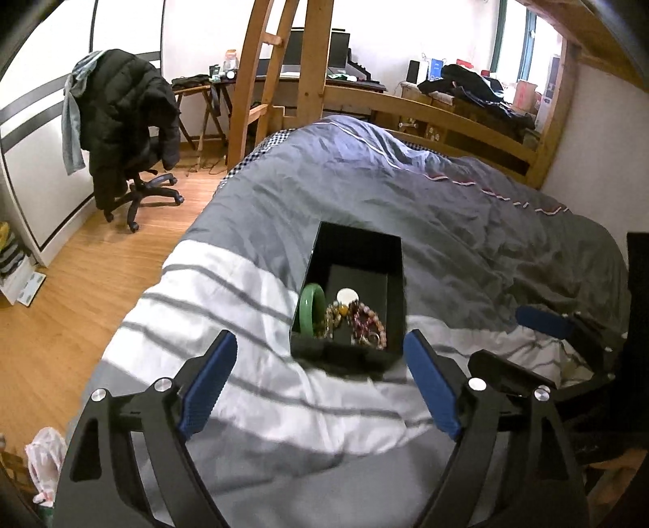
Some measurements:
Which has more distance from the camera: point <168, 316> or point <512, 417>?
point <168, 316>
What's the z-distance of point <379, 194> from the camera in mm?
around 506 millimetres
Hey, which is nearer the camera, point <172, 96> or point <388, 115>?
point <172, 96>
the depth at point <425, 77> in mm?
around 1365 millimetres
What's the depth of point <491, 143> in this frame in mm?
around 778 millimetres
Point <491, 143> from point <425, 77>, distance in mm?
around 1102 millimetres
